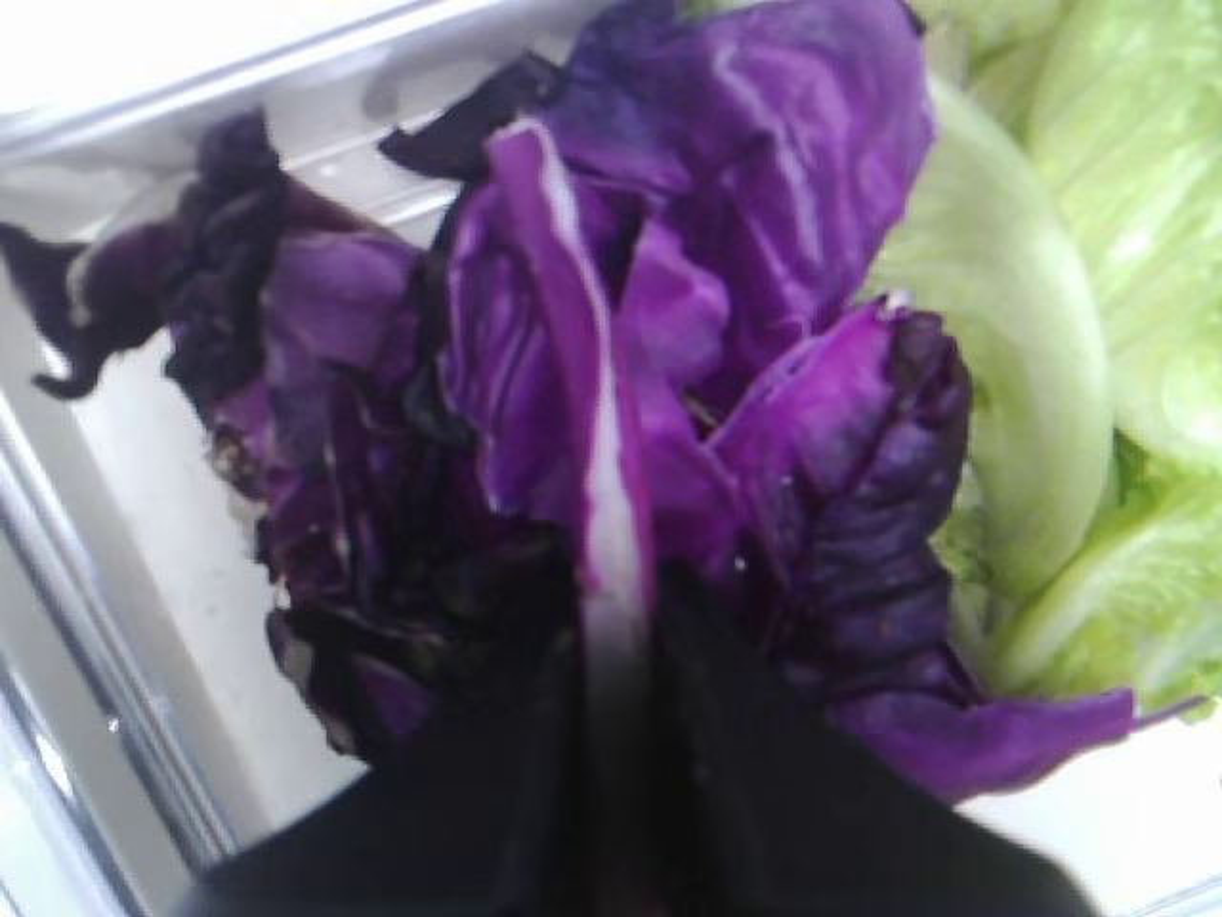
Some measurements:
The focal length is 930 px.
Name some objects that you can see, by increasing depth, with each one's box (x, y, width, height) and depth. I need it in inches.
green lettuce: [1027, 0, 195, 468]; 4.1 in
green lettuce: [871, 76, 242, 522]; 4.5 in
green lettuce: [968, 31, 88, 108]; 4.6 in
green lettuce: [922, 17, 48, 71]; 4.9 in
green lettuce: [985, 472, 237, 241]; 5.0 in
clear plastic container: [0, 0, 1222, 917]; 5.6 in

